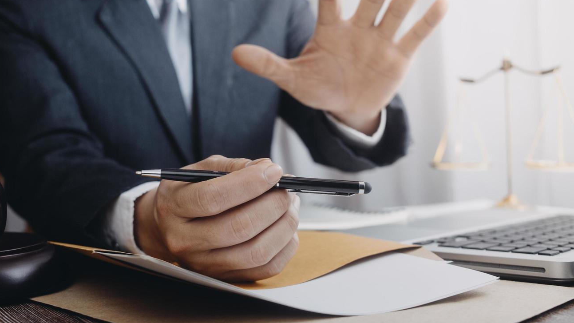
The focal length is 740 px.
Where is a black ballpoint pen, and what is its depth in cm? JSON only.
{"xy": [283, 183], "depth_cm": 42.1}
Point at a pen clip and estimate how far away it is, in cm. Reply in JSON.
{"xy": [321, 192], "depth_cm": 41.1}
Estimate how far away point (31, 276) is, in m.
0.446
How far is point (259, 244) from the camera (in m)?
0.426
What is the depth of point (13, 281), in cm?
43.8
